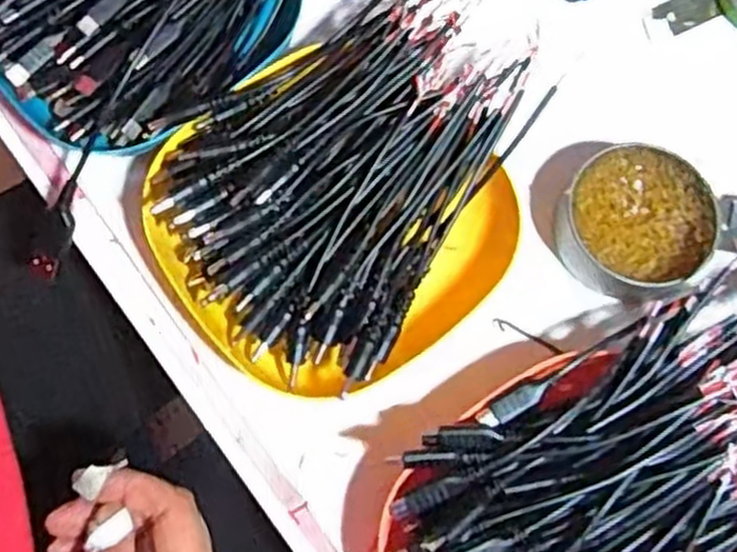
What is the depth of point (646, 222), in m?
0.336
